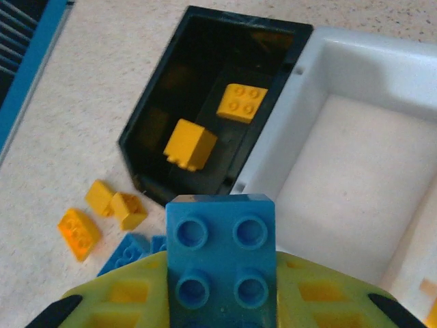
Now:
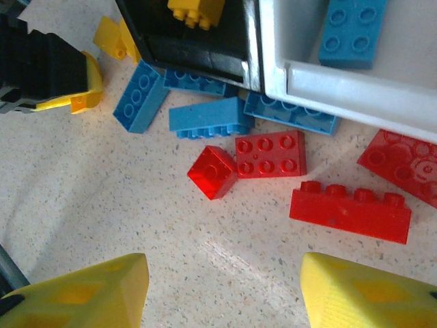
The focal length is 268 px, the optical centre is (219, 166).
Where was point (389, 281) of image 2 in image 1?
on the gripper
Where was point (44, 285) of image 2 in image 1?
on the gripper
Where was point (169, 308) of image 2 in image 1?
out of view
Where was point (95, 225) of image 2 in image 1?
out of view
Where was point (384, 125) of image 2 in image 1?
out of view
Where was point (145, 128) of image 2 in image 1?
hidden
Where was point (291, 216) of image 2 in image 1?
out of view
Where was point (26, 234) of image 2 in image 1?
out of view
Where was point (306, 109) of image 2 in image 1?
hidden
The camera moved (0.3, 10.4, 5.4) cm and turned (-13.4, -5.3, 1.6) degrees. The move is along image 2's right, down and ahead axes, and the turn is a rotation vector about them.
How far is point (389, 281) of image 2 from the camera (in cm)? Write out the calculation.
Same point in image 1: it moves with the camera, so can't triangulate
Depth by eye ≈ 6.9 cm
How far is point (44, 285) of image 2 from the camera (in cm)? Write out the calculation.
Same point in image 1: it moves with the camera, so can't triangulate
Depth by eye ≈ 6.8 cm
